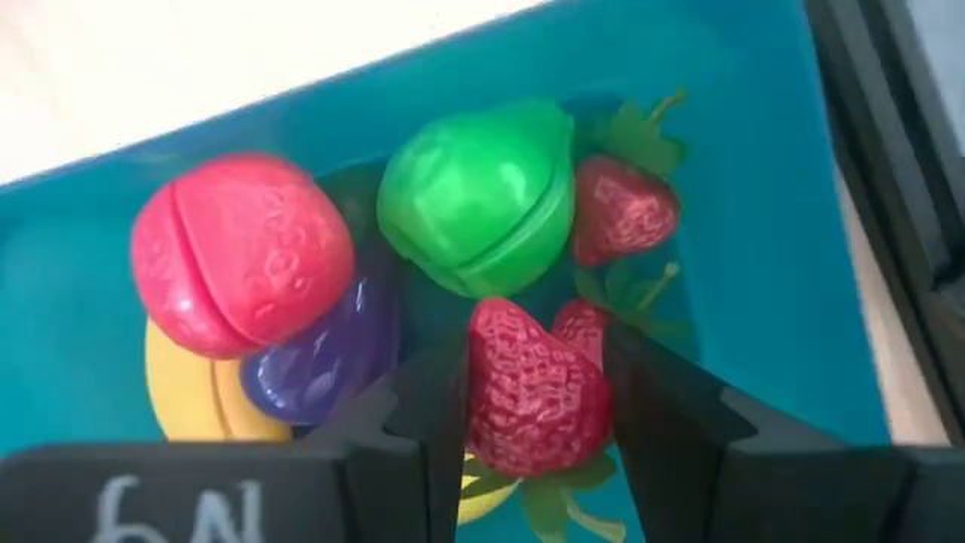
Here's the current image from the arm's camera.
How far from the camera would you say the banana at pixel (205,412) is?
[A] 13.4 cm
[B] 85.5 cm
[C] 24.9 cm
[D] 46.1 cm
A
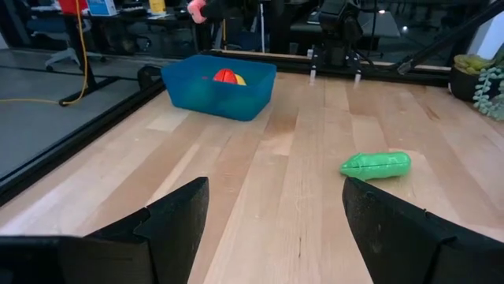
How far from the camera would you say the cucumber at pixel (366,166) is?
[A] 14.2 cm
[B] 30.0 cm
B
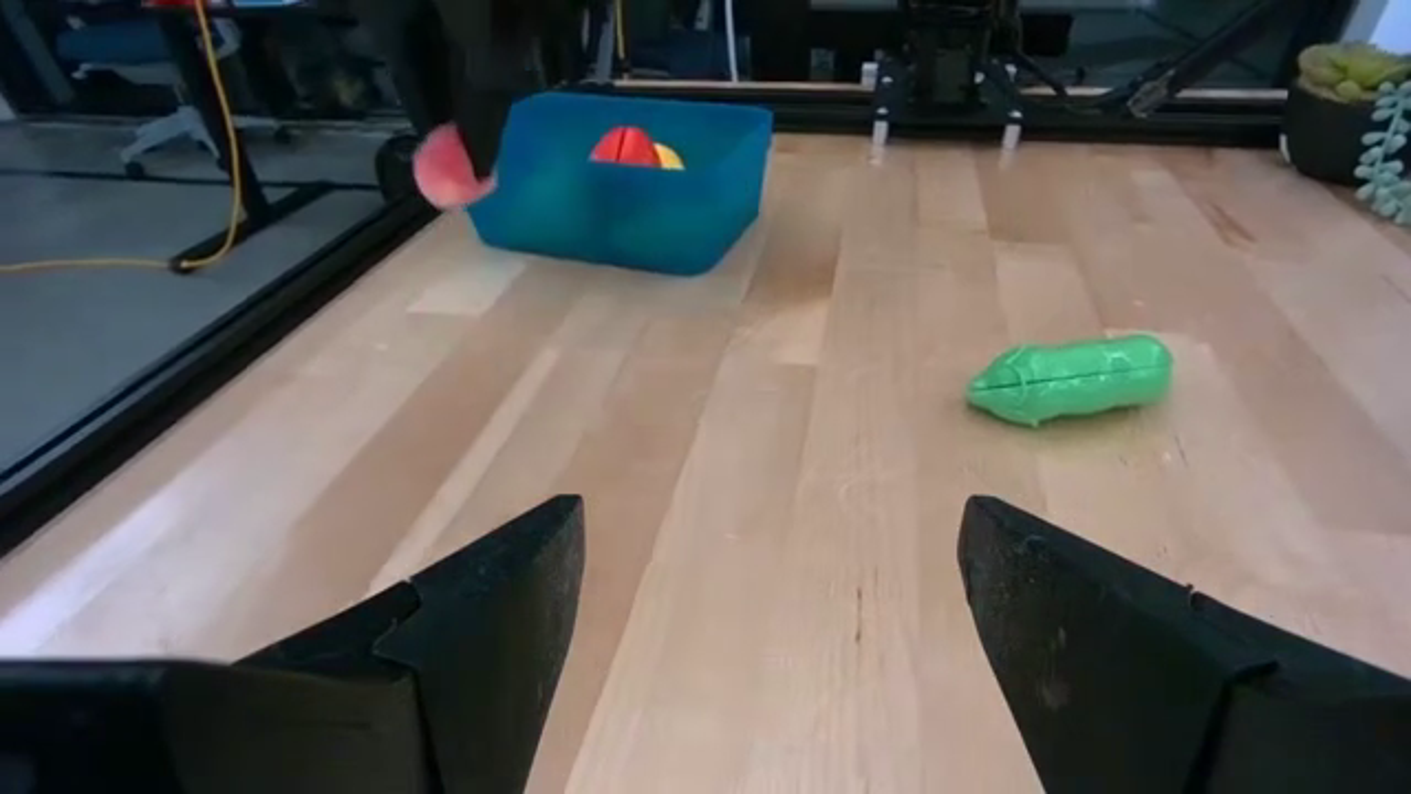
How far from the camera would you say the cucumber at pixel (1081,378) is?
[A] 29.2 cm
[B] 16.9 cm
A
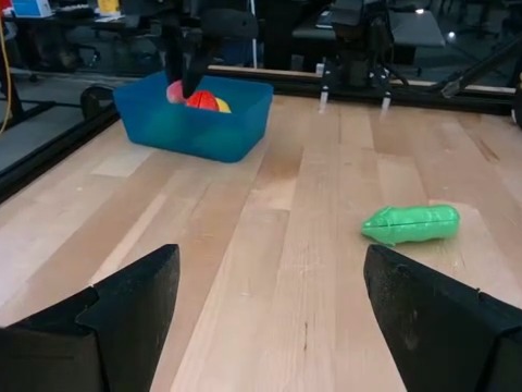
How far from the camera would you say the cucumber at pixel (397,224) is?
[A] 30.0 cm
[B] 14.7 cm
A
